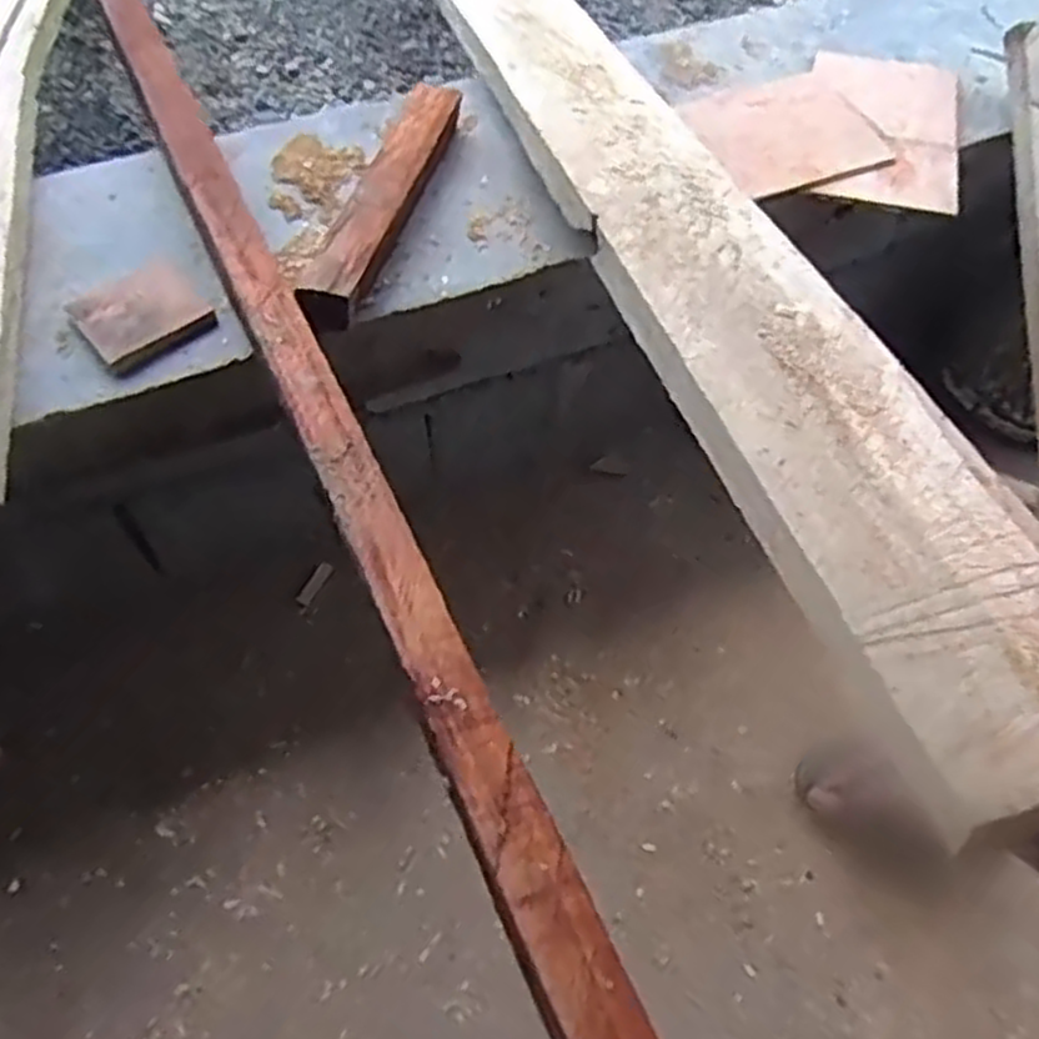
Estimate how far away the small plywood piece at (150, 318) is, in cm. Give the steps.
Edge pixels: (86, 343), (193, 285)
True size ≈ 11.9 cm
Apparent size = √((193 - 86)² + (343 - 285)²) = 122 px
Focal length ≈ 910 px
Depth = focal length · true size / apparent size = 910 · 11.9 / 122 = 88.8 cm
